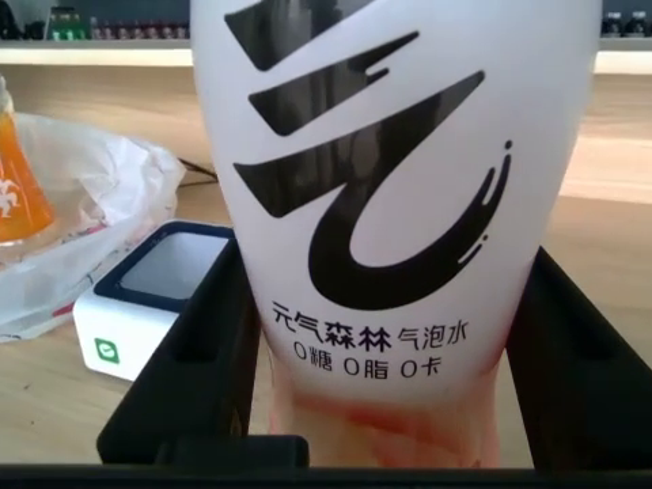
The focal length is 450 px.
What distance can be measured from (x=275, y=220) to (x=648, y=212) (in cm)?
54.6

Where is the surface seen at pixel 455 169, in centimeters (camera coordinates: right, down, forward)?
(1.9, -1.1, 6.6)

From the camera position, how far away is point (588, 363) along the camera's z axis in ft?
0.248

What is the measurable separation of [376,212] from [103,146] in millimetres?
574

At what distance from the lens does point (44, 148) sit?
0.534 metres

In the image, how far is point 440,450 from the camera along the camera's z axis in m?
0.100

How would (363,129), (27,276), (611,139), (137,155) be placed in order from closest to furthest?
(363,129), (27,276), (611,139), (137,155)

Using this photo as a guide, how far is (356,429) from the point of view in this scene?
9.7cm

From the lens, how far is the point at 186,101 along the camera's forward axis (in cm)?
67.3

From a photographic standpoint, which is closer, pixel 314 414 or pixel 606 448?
pixel 606 448

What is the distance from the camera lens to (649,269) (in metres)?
0.390

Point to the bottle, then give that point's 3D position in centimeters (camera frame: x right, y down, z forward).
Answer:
(387, 204), at (1.0, -0.6, 6.8)

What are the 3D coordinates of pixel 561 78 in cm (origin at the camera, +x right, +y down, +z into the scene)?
(3.4, -2.4, 6.3)

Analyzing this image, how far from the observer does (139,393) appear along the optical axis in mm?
75

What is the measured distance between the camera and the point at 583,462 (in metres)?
0.067

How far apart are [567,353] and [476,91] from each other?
0.050 meters

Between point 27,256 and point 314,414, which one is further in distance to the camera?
point 27,256

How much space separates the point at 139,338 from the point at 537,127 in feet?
0.901
